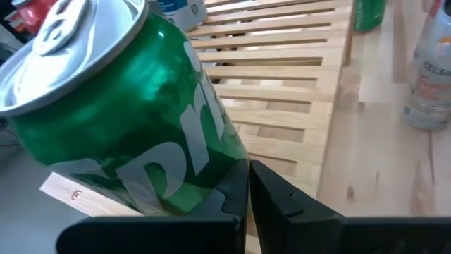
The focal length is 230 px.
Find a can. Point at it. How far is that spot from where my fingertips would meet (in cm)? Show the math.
Where the fingertips would meet: pixel (248, 169), depth ≈ 11.0 cm
Can: pixel (111, 109), depth ≈ 6.7 cm
Forward = object depth - fingertip depth = 6.7 - 11.0 = -4.3 cm
Right of the fingertips ≈ -4.4 cm
Down from the fingertips ≈ -2.5 cm
Total distance = √(forward² + right² + down²) = √((-4.3)² + (-4.4)² + (-2.5)²) = 6.6 cm
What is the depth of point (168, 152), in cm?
8.2
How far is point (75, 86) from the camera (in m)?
0.063
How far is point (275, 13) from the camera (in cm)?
27.4
